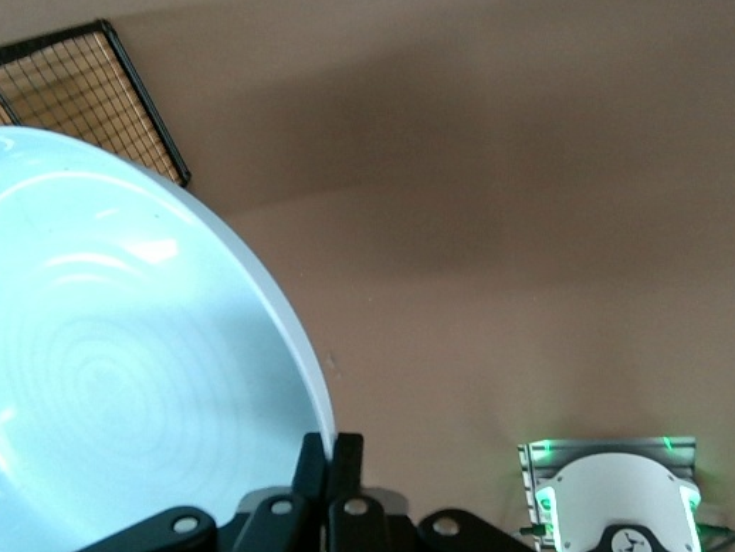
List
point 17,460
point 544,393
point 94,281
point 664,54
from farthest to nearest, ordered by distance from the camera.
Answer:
point 544,393 > point 664,54 > point 17,460 > point 94,281

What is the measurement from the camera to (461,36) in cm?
42.3

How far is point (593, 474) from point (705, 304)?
234 millimetres

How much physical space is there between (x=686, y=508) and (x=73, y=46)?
2.506 feet

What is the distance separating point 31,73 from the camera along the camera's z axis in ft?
1.37

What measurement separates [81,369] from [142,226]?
0.07 metres

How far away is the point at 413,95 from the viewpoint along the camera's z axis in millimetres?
457

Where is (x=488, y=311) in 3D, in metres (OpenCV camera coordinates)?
(0.126, 0.037, 0.569)

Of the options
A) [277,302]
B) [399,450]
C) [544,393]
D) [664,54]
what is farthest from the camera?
[399,450]

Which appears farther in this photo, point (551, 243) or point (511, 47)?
point (551, 243)

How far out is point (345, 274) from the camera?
0.58m

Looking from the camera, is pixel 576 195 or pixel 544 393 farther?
pixel 544 393

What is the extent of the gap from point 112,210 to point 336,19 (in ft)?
1.09

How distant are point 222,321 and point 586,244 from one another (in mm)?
419

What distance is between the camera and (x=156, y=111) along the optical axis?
0.51m

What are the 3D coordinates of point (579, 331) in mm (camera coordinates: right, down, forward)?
(218, 57, 561)

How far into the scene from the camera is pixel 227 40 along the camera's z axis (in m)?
0.46

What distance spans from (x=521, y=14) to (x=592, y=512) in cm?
50.7

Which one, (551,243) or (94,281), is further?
(551,243)

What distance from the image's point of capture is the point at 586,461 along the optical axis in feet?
2.08

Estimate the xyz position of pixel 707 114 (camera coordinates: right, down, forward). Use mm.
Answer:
(265, -126, 420)

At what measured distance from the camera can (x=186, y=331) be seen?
174mm

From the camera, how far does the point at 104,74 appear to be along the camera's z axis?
47.5 centimetres
